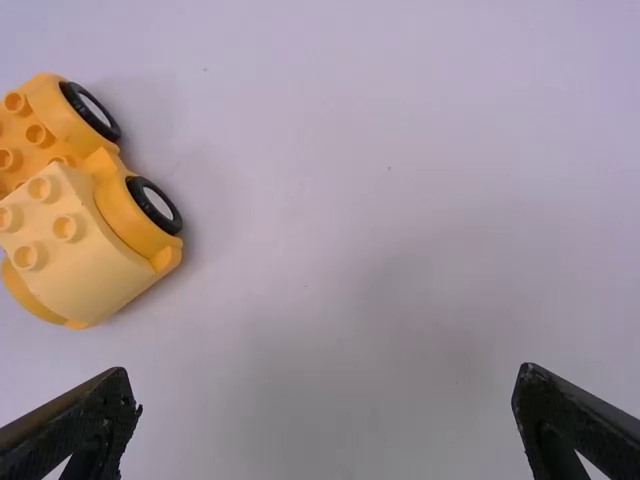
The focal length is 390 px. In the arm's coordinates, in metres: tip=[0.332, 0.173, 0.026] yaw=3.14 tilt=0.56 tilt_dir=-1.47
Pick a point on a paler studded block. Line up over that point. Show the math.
Paler studded block: pixel (76, 246)
Going straight down, the gripper lands at: (335, 347)
Offset right in the image ≈ -0.083 m
Offset up in the image ≈ 0.039 m
Image right, in the arm's axes = (cos(yaw), sin(yaw)) = (cos(3.14), sin(3.14)) = (-1.000, 0.002)
Image up, in the arm's axes = (-sin(yaw), cos(yaw)) = (-0.002, -1.000)
Move = offset right × image right + offset up × image up = -0.083 × (-1.000, 0.002) + 0.039 × (-0.002, -1.000) = (0.083, -0.039) m
Target = tip + move = (0.332, 0.173) + (0.083, -0.039) = (0.415, 0.134) m
Distance to move = √(0.083² + (-0.039)²) = 0.092 m
Lined up to begin with (within 0.02 m)? 0.092 ≥ 0.02, so no
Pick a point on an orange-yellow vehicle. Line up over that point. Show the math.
Orange-yellow vehicle: pixel (130, 205)
Going straight down, the gripper lands at: (335, 347)
Offset right in the image ≈ -0.069 m
Offset up in the image ≈ 0.054 m
Image right, in the arm's axes = (cos(yaw), sin(yaw)) = (cos(3.14), sin(3.14)) = (-1.000, 0.002)
Image up, in the arm's axes = (-sin(yaw), cos(yaw)) = (-0.002, -1.000)
Move = offset right × image right + offset up × image up = -0.069 × (-1.000, 0.002) + 0.054 × (-0.002, -1.000) = (0.069, -0.054) m
Target = tip + move = (0.332, 0.173) + (0.069, -0.054) = (0.401, 0.119) m
Distance to move = √(0.069² + (-0.054)²) = 0.088 m
Lined up to begin with (within 0.02 m)? 0.088 ≥ 0.02, so no
